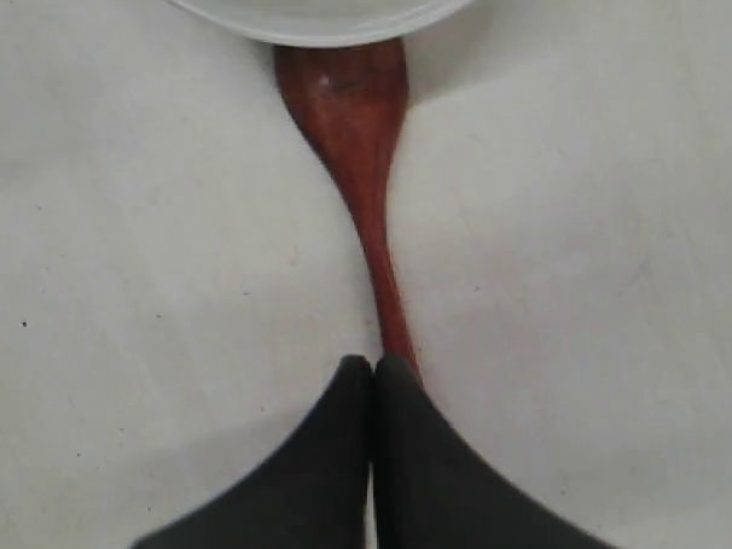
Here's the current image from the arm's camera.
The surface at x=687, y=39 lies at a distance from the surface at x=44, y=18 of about 8in.
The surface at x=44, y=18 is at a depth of 7in.
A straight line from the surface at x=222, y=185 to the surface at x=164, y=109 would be 1in long.
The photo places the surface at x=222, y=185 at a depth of 8in.
